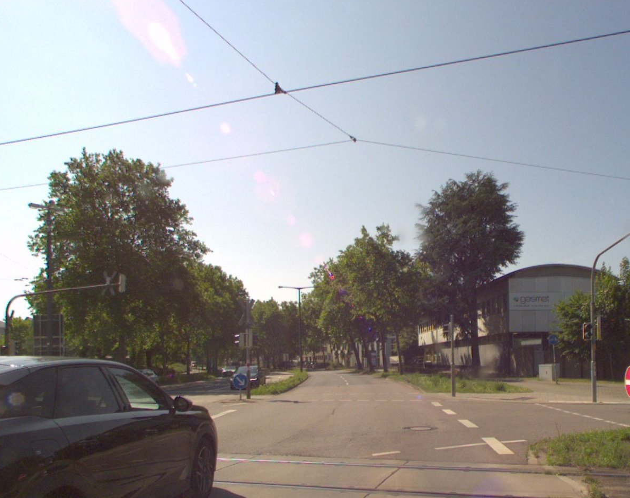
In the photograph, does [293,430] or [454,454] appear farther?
[293,430]

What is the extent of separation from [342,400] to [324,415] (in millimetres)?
5769

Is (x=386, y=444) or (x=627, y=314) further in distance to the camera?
(x=627, y=314)

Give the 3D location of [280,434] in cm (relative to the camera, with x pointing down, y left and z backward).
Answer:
(372, 71, -1027)

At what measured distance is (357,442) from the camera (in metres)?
8.85

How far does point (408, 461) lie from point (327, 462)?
1260 millimetres

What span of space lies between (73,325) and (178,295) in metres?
7.86

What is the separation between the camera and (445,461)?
6969 millimetres

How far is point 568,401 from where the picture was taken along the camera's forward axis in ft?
53.5

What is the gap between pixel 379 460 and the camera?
7.36 m

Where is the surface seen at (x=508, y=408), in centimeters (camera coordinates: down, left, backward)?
(470, -592, -1453)

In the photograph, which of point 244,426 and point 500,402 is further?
point 500,402

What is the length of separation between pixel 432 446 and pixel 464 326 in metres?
35.0

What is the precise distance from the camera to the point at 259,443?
9270 mm

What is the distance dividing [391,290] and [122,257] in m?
20.1

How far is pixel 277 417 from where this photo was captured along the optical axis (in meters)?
13.2

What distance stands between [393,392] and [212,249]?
26595 mm

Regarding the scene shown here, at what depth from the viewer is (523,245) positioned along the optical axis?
42.6m

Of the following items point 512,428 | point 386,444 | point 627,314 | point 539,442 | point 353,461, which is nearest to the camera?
point 353,461

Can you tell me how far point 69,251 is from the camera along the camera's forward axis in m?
41.0

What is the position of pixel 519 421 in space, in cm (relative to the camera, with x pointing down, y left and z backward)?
(393, -480, -1108)

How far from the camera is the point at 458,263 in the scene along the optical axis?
51.4 m

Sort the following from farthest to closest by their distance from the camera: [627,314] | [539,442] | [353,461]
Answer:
1. [627,314]
2. [539,442]
3. [353,461]
